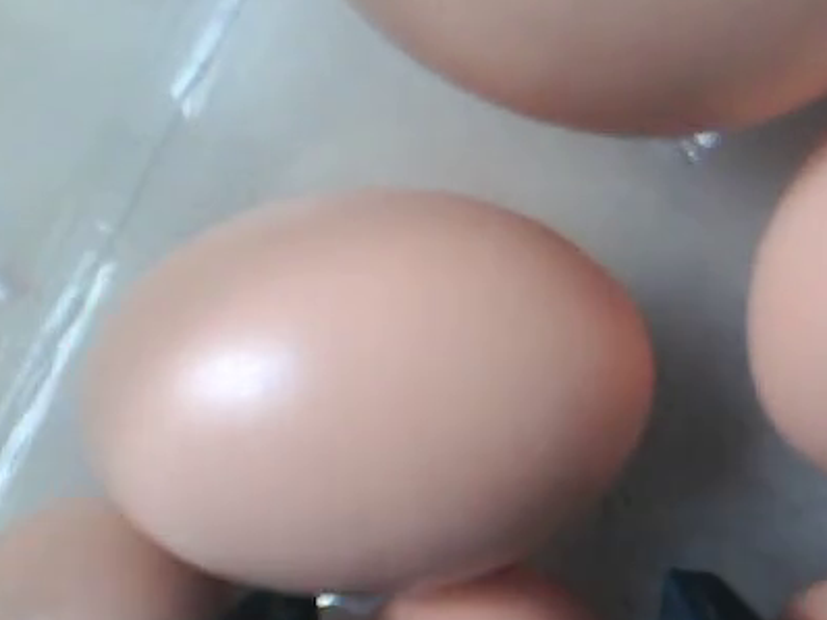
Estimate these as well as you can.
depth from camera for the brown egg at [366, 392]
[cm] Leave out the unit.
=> 8.5
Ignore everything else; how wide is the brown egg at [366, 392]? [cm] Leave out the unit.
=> 3.7
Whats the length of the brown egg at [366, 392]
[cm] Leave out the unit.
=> 5.4
